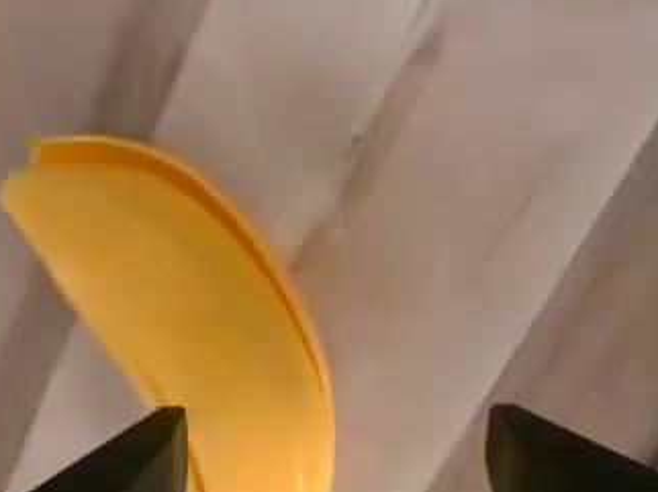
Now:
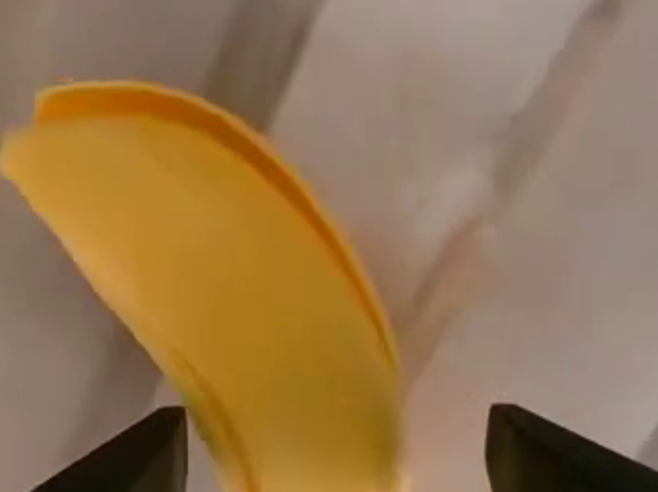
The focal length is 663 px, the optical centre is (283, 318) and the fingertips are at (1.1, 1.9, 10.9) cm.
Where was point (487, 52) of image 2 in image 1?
[333, 82]
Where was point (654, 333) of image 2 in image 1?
[480, 323]
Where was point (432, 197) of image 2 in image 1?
[293, 200]
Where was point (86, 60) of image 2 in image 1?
out of view
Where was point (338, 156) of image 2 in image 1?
[212, 163]
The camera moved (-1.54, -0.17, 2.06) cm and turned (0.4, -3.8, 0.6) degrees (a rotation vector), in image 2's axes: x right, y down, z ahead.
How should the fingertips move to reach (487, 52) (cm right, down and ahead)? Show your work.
Match in image 1: (333, 82)
Lens distortion: small
Without the rotation = (333, 82) rotated by (-0.4, 3.8, -0.6) degrees = (375, 85)
Parallax in x = 375 - 487 = -112 px
Pixels from centre = 375 - 283 = 92 px
Depth = (focal length * move right - pixels from centre * move ahead) / parallax = (663 * (-1.54) - 92 * 2.06) / (-112) = (-1021.02 - 189.52) / (-112) = -1210.54 / (-112) = 10.8 cm
Right of the camera = (x - centre x) * depth / focal length = (487 - 283) * 10.8 / 663 = 3.3 cm
Down from the camera = (y - centre y) * depth / focal length = (52 - 318) * 10.8 / 663 = -4.3 cm
From the fingertips = (right, down, depth) - fingertips = (3.3, -4.3, 10.8) - (1.1, 1.9, 10.9) = (2.2, -6.2, -0.1) cm
Between the fingers? no
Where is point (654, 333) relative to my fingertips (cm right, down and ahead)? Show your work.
Match in image 1: (480, 323)
Lens distortion: small
Without the rotation = (480, 323) rotated by (-0.4, 3.8, -0.6) degrees = (529, 325)
Parallax in x = 529 - 654 = -125 px
Pixels from centre = 529 - 283 = 246 px
Depth = (focal length * move right - pixels from centre * move ahead) / parallax = (663 * (-1.54) - 246 * 2.06) / (-125) = (-1021.02 - 506.76) / (-125) = -1527.78 / (-125) = 12.2 cm
Right of the camera = (x - centre x) * depth / focal length = (654 - 283) * 12.2 / 663 = 6.8 cm
Down from the camera = (y - centre y) * depth / focal length = (333 - 318) * 12.2 / 663 = 0.3 cm
From the fingertips = (right, down, depth) - fingertips = (6.8, 0.3, 12.2) - (1.1, 1.9, 10.9) = (5.7, -1.6, 1.3) cm
Between the fingers? no
